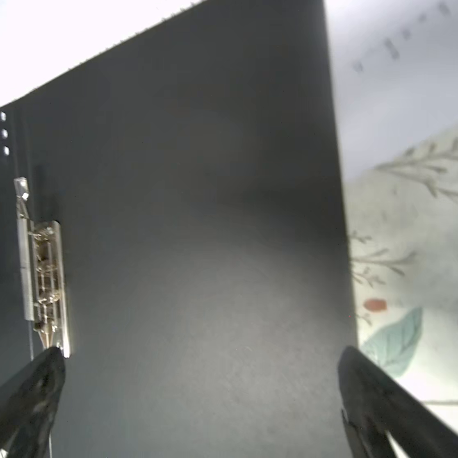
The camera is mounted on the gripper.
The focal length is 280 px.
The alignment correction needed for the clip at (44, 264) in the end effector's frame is 123 millimetres left and 50 millimetres down.
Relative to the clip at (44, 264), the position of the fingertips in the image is lower.
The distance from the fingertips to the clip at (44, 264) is 177 millimetres.
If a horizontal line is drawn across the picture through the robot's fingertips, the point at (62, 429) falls below it.
